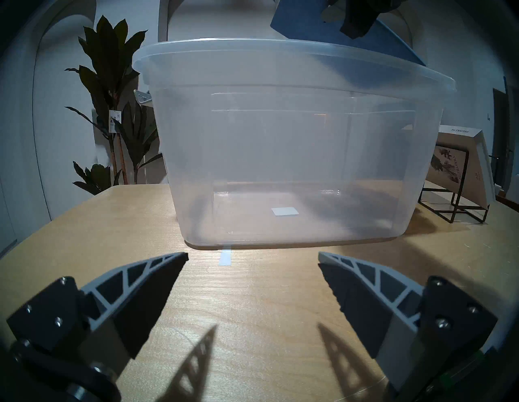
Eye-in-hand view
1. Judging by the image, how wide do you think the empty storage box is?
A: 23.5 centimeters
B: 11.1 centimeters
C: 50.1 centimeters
A
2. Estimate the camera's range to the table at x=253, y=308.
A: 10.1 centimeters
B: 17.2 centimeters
B
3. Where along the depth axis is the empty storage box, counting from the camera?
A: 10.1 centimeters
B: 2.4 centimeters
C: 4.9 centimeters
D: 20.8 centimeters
D
